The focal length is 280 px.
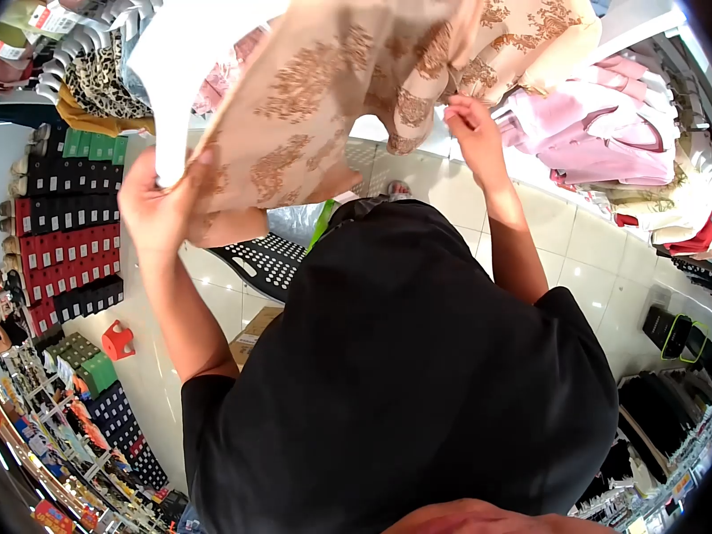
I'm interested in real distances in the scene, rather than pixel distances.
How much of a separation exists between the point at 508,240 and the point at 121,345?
2648mm

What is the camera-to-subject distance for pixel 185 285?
269mm

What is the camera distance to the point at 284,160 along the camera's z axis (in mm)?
362

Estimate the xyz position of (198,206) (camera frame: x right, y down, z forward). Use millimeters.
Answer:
(-159, -61, 241)

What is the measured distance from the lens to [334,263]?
11.70 inches

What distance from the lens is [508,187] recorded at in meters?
0.32

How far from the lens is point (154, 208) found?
0.18m

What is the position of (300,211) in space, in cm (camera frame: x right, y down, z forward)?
(-25.9, -25.8, 124.9)

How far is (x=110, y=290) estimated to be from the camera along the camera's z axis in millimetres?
1434

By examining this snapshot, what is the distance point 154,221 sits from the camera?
18.4 cm

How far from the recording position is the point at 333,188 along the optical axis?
630 millimetres

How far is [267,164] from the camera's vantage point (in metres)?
0.33

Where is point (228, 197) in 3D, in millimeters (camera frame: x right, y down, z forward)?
(-143, -79, 279)

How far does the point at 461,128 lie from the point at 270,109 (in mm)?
246
